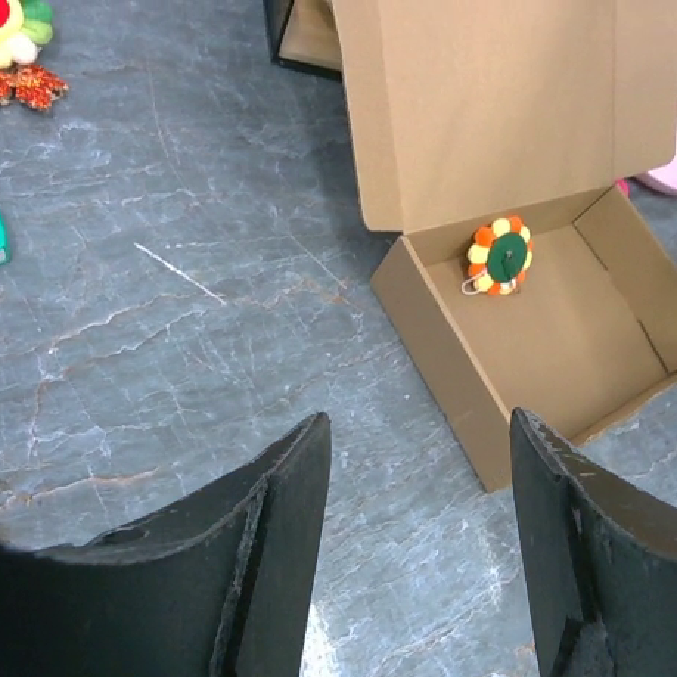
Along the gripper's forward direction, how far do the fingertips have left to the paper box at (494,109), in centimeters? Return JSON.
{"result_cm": 32.7}
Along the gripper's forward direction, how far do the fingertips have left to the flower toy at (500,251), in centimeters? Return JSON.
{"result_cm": 27.9}
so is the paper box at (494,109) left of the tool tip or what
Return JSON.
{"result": false}
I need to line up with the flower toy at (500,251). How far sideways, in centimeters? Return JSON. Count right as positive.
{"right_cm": 6.3}
